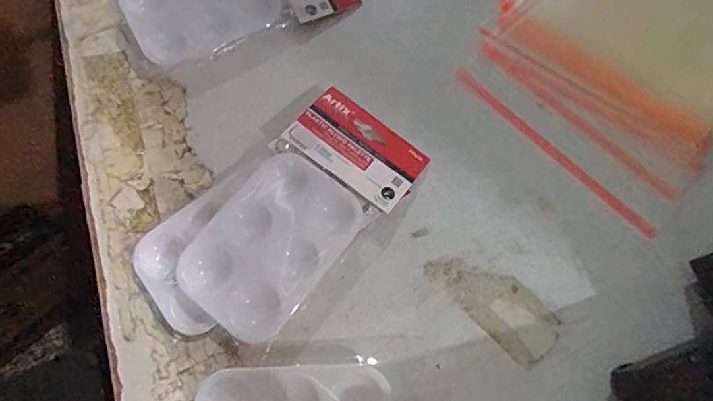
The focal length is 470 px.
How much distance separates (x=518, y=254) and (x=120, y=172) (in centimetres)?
31.4

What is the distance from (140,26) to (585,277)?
1.332 feet

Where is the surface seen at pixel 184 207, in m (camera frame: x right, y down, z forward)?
(-0.129, 0.005, 0.349)

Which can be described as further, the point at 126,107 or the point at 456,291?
the point at 126,107

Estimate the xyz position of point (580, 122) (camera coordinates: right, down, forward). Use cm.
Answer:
(18.3, -6.4, 38.1)

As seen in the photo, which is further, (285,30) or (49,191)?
(49,191)

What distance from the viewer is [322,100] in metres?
0.363

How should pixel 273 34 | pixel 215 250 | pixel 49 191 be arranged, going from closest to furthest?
pixel 215 250, pixel 273 34, pixel 49 191

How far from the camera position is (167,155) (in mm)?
377

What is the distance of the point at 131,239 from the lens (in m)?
0.349

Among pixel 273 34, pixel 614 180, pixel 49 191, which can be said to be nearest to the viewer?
pixel 614 180

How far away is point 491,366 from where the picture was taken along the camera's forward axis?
0.313 m

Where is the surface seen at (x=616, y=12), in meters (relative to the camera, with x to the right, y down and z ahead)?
(0.238, -0.171, 0.426)

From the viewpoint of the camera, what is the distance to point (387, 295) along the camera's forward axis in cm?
33.1

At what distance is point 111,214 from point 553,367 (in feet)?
1.113

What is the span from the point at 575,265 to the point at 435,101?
0.547 ft

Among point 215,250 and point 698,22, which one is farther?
point 698,22

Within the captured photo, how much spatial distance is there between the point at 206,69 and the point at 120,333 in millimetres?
221

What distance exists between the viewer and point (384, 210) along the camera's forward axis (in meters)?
0.342

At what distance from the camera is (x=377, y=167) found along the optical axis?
0.352 m

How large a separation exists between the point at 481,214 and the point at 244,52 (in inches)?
9.53

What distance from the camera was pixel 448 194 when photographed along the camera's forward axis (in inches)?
13.99

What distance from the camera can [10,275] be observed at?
707 millimetres
